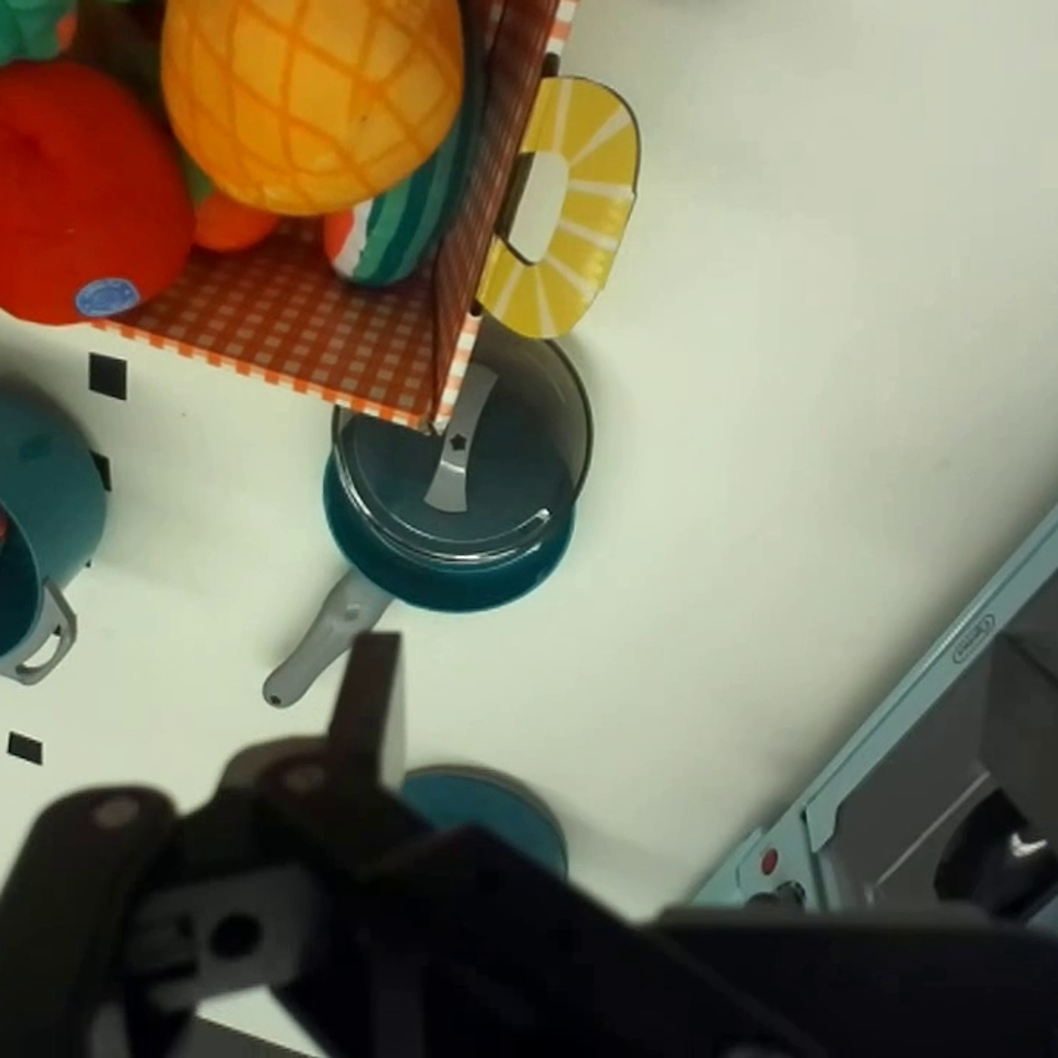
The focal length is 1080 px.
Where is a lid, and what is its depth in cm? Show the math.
Pixel: (459, 494)
Endpoints: (359, 512), (553, 435)
Size in the image = sqrt((553 - 359)^2 + (512 - 435)^2) = 209 px
Real size: about 9.2 cm
Distance from the camera = focal length * real size / size in the image = 1080 * 9.2 / 209 = 47.5 cm
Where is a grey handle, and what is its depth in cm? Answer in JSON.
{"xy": [354, 604], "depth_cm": 51.2}
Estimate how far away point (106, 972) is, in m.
0.09
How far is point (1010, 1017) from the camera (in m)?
0.08
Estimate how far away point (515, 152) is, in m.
0.34
